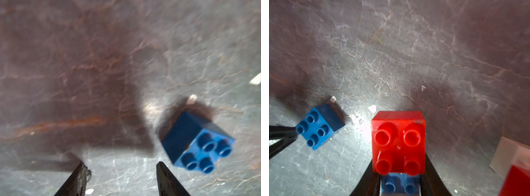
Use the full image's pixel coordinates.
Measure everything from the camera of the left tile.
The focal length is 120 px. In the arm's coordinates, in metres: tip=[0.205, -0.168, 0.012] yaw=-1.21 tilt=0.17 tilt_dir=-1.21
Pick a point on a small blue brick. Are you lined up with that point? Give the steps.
Small blue brick: at (196, 142)
Spot straight below the gripper: (120, 162)
Error right in the picture ≈ 0.045 m
Error up in the picture ≈ 0.034 m
Picture right, in the arm's axes = (cos(yaw), sin(yaw)) = (cos(-1.21), sin(-1.21)) = (0.353, -0.936)
Picture up, in the arm's axes = (-sin(yaw), cos(yaw)) = (0.936, 0.353)
Move = error right × picture right + error up × picture up = 0.045 × (0.353, -0.936) + 0.034 × (0.936, 0.353) = (0.048, -0.030) m
Target = tip + move = (0.205, -0.168) + (0.048, -0.030) = (0.253, -0.198) m
Distance to move = √(0.048² + (-0.030)²) = 0.057 m
Lined up (within 0.02 m)? 0.057 ≥ 0.02, so no
